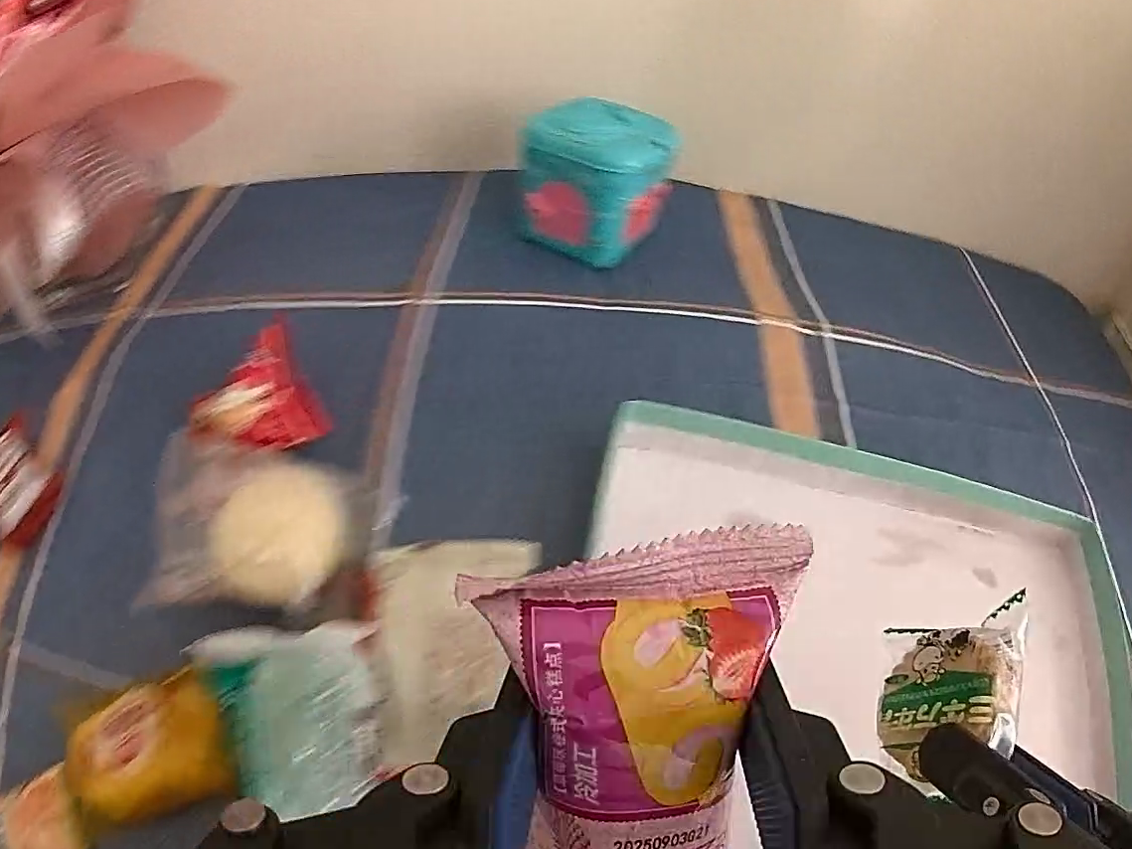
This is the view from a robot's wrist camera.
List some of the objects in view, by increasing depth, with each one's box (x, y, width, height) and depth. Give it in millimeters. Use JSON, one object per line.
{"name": "green snack package", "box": [878, 590, 149, 194], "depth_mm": 172}
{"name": "round wrapped pastry", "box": [209, 460, 141, 147], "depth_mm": 199}
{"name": "red snack package", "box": [191, 319, 141, 130], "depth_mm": 230}
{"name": "teal plastic box", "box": [521, 97, 158, 171], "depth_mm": 303}

